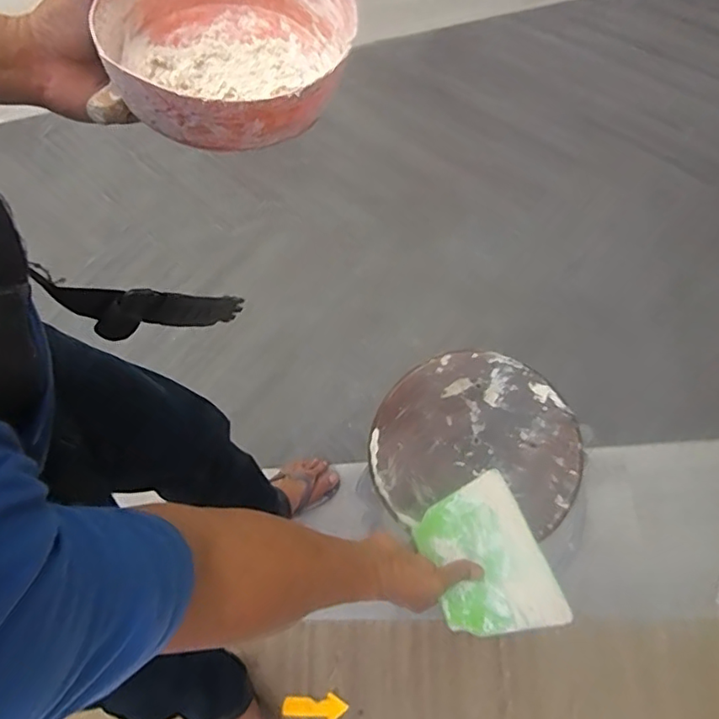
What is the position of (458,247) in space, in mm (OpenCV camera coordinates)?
(244, -280, 1345)

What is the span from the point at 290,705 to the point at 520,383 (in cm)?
78.2

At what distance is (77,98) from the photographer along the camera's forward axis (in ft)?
1.463

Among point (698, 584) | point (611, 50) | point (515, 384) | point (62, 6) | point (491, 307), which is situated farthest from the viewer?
point (611, 50)

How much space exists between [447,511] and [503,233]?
2.831 feet

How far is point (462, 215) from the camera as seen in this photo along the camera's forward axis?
4.494ft

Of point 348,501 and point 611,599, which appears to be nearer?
point 611,599

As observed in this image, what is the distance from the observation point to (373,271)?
1.365 m

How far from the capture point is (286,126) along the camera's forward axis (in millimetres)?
425

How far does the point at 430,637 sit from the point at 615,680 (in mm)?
315

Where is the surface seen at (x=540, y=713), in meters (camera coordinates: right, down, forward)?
(0.309, 0.600, 0.983)

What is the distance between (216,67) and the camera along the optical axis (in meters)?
0.471

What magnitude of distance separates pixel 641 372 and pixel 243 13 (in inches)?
39.31

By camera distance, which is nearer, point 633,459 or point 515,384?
point 515,384

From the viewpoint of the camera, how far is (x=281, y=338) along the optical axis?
1372mm

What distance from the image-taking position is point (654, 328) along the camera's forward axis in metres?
1.168

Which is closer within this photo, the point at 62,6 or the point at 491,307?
the point at 62,6

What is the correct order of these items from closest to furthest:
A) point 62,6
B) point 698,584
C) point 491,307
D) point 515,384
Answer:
point 62,6 < point 515,384 < point 698,584 < point 491,307

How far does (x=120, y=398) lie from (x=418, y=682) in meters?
0.762

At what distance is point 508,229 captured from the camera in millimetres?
1336

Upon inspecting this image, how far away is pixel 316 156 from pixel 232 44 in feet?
3.394

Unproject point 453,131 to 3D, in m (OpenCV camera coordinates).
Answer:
(0.254, -0.619, 1.457)

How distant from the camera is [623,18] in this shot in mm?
1432
